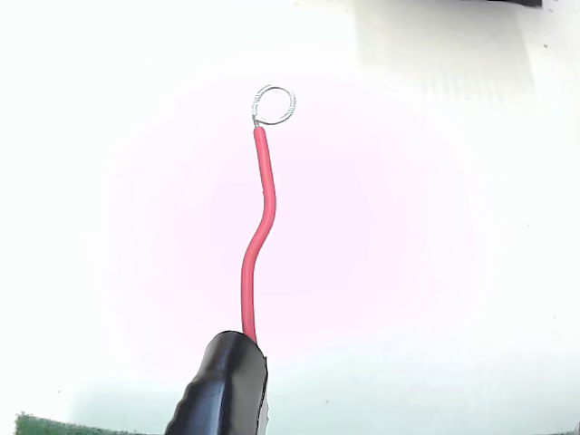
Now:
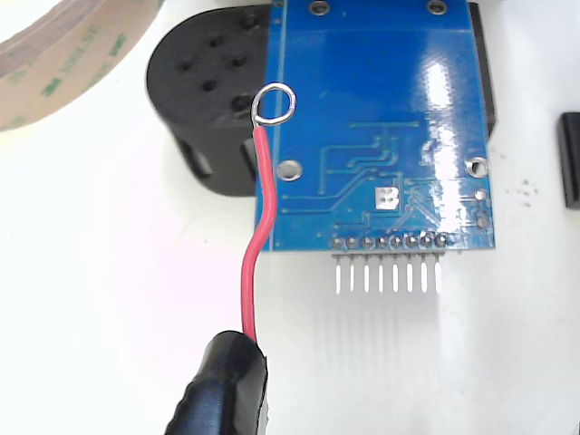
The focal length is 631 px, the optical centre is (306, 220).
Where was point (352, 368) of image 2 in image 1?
[462, 122]
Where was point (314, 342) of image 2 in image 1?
[424, 97]
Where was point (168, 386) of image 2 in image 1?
[271, 132]
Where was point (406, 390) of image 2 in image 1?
[515, 146]
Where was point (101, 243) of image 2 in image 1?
[204, 17]
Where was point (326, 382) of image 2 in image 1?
[439, 133]
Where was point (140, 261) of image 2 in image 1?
[245, 29]
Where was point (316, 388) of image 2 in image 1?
[429, 137]
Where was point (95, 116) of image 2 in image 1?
out of view
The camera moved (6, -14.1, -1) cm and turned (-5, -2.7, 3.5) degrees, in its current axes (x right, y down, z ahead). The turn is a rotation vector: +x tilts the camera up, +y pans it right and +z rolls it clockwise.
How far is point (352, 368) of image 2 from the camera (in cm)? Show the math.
In image 1: (462, 122)
Lens distortion: too large to triangulate
Depth ≈ 27.9 cm
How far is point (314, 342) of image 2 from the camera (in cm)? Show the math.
In image 1: (424, 97)
Lens distortion: small
With the camera's turn undone = (424, 97) rotated by (5, 2.7, -3.5) degrees = (448, 29)
Disparity in y = 29 - 342 = -313 px
Pixels from centre = 29 - 220 = -191 px
Depth = (focal length * move down - pixels from centre * move ahead) / disparity = (631 * (-14.1) - (-191) * (-1)) / (-313) = (-8897.1 - 191) / (-313) = -9088.1 / (-313) = 29.0 cm
